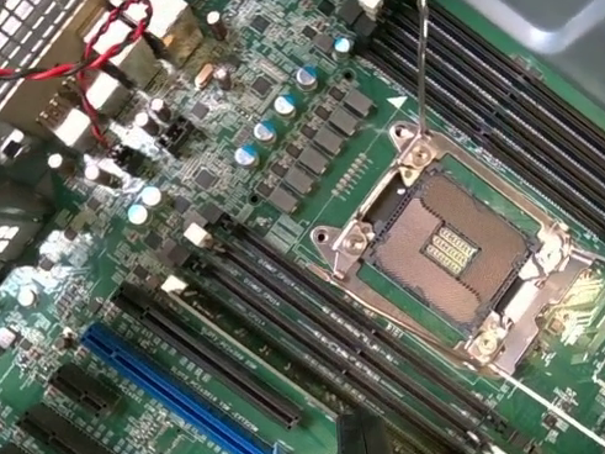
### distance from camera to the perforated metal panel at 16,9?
Its depth is about 15.4 cm.

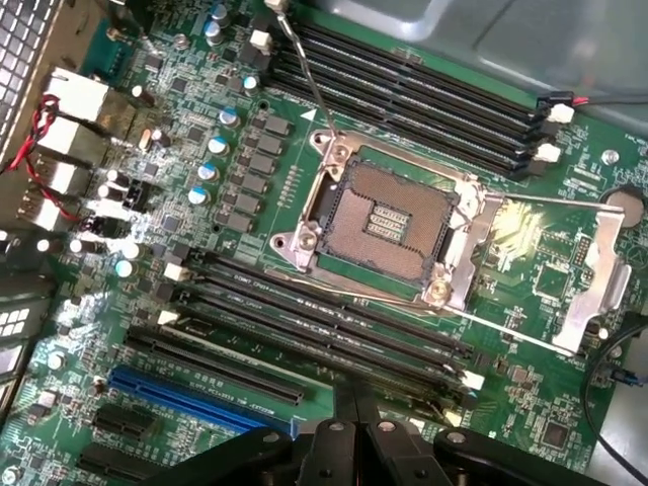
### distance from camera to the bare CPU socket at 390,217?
Its depth is about 20.3 cm.

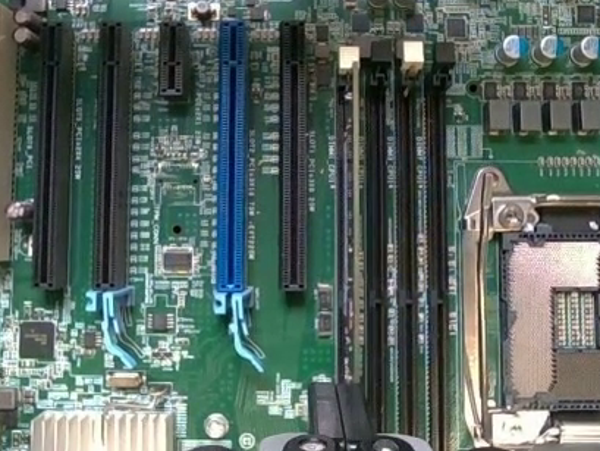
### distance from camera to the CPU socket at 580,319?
Its depth is about 19.8 cm.

